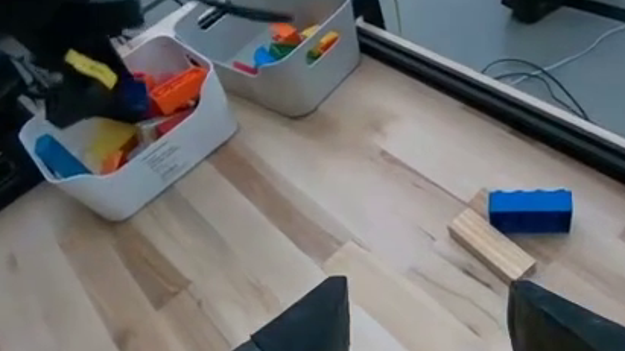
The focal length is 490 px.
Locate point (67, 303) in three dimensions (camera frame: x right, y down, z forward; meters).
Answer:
(-0.236, 0.126, 0.508)

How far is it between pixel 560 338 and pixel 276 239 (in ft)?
1.340

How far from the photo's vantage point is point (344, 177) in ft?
1.624

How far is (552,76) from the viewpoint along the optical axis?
1644mm

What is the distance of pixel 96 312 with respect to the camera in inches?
19.22

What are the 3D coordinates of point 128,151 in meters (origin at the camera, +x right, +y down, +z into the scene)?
(-0.203, -0.026, 0.589)

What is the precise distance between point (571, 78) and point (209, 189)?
1.496 metres

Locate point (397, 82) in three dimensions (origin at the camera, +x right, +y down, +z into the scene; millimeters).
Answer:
(98, -105, 561)

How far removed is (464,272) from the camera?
1.258ft

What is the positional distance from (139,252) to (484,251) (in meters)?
0.343

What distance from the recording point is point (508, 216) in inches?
14.74

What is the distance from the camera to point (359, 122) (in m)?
0.539

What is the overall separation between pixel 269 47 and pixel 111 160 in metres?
0.223

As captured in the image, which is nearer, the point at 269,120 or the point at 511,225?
the point at 511,225

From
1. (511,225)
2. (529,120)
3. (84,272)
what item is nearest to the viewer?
(511,225)

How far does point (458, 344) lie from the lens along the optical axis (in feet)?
1.142

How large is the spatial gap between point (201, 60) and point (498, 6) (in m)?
1.773

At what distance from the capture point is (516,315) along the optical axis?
0.093 m

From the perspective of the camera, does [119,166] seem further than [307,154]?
Yes

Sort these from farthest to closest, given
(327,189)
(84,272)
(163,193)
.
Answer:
1. (163,193)
2. (84,272)
3. (327,189)

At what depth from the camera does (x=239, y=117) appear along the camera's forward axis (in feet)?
2.010

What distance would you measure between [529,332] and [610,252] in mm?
328

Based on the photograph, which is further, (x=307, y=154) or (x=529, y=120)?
(x=307, y=154)
